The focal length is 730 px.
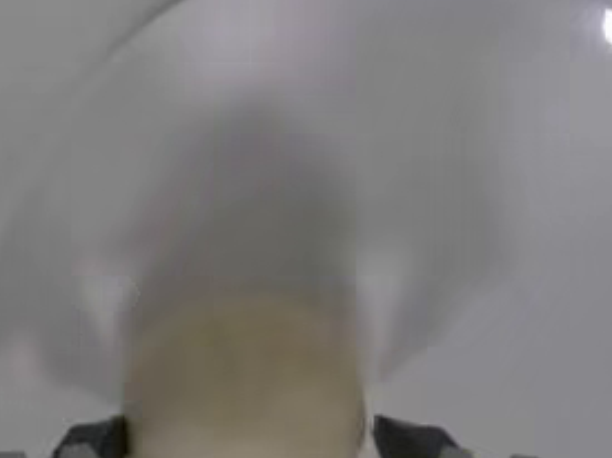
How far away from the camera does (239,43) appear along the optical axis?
0.230 m

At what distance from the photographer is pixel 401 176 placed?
25.4 cm

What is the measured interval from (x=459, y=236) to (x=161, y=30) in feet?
0.400

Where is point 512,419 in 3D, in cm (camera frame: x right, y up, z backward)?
(7.2, -6.7, -26.3)

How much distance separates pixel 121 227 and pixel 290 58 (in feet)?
0.250

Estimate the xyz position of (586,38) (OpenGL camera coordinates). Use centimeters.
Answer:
(9.2, 6.3, -25.6)

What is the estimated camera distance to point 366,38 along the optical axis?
241 millimetres

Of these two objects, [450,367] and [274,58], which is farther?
[450,367]

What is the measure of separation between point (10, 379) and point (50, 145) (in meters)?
0.073

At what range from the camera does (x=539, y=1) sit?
0.249 m

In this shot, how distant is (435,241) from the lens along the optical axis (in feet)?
0.846

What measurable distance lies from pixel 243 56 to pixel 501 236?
0.109m

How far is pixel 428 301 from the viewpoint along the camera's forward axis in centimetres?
25.7

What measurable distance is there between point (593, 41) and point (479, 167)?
0.180 ft

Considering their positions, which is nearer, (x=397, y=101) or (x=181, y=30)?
(x=181, y=30)

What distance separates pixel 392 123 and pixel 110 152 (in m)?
0.095

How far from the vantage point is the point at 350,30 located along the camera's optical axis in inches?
9.41

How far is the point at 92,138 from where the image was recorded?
22.0 cm

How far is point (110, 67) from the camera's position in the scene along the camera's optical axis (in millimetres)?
219

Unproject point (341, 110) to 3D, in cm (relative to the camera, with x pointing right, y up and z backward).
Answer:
(1.1, 3.9, -24.6)
